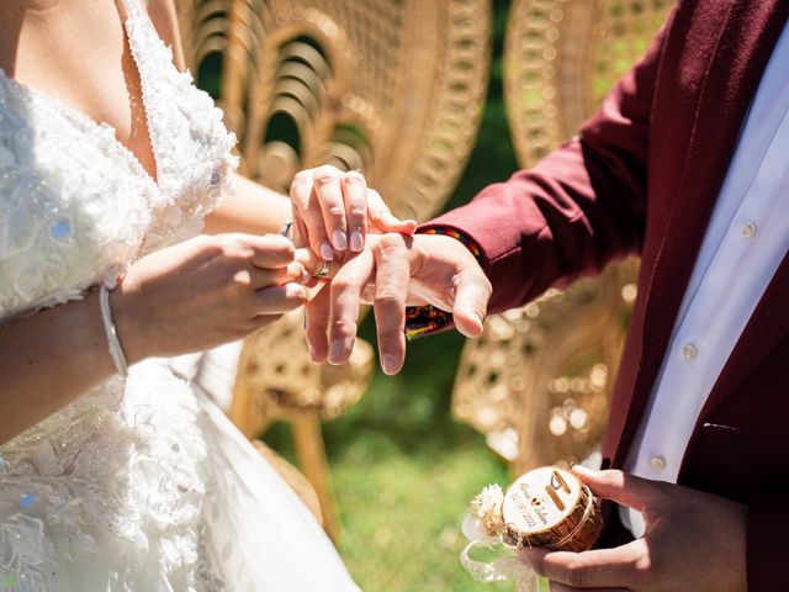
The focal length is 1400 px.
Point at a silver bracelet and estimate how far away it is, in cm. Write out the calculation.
Position in the image: (111, 333)
Edges: (101, 285), (123, 376)
Size in the image = sqrt((123 - 101)^2 + (376 - 285)^2) = 94 px
Actual size: about 5.3 cm
Depth = focal length * actual size / size in the image = 1400 * 5.3 / 94 = 78.9 cm
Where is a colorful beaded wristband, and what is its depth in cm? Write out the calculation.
Position in the image: (430, 312)
Edges: (416, 338), (460, 232)
Size in the image = sqrt((460 - 416)^2 + (338 - 232)^2) = 115 px
Actual size: about 7.9 cm
Depth = focal length * actual size / size in the image = 1400 * 7.9 / 115 = 96.2 cm
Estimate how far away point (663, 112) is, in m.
0.927
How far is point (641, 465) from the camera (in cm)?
93.5
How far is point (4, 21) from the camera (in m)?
0.825
